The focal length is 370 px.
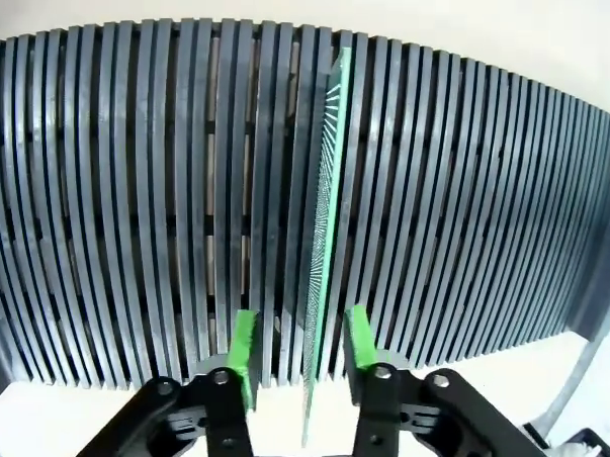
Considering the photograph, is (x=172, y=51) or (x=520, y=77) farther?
(x=520, y=77)

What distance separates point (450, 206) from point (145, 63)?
152 mm

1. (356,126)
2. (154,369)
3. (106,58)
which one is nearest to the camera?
(106,58)

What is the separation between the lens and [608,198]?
0.671ft

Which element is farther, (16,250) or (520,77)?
(520,77)

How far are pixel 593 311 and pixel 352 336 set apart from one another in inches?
9.47

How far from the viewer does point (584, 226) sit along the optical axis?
0.676ft

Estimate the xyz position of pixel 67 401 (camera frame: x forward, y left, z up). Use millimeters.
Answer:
(184, 155, -113)

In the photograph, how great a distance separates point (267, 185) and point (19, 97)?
0.114 meters

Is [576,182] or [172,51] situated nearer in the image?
[172,51]

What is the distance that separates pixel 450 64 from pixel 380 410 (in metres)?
0.146

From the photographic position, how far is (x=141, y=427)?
81 millimetres

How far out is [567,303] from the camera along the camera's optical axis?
231 mm

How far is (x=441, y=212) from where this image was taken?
177 mm

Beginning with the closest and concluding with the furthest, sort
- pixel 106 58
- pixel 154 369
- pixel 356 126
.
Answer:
pixel 106 58
pixel 356 126
pixel 154 369

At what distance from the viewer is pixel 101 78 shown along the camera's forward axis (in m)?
0.117

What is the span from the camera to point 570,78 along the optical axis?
19.1 cm

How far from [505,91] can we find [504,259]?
96mm

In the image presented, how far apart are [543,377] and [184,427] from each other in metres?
0.364

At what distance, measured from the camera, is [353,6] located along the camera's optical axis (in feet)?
0.494

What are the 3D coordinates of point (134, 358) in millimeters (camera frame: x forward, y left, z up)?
(162, 85, -65)

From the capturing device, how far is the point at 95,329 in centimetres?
15.1

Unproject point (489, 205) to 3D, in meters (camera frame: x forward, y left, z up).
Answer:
(0.178, -0.098, 0.012)
